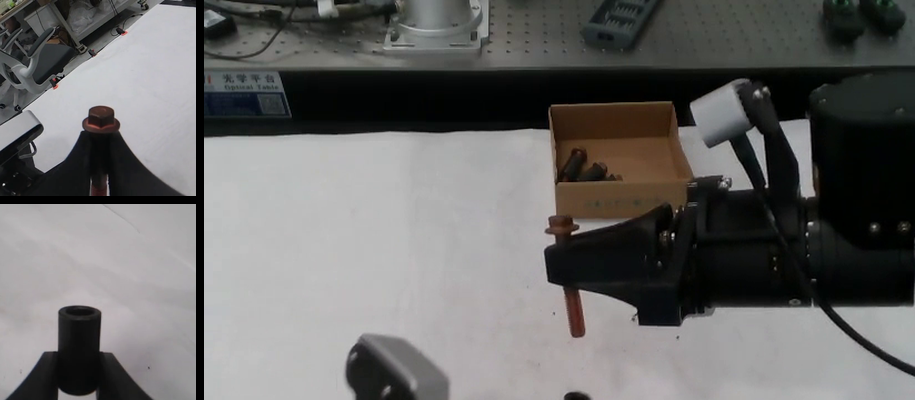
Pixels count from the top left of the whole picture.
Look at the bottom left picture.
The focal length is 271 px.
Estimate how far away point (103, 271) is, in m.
0.451
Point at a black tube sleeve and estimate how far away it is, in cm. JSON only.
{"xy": [79, 338], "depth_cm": 10.6}
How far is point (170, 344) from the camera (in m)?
0.371
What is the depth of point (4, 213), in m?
0.466
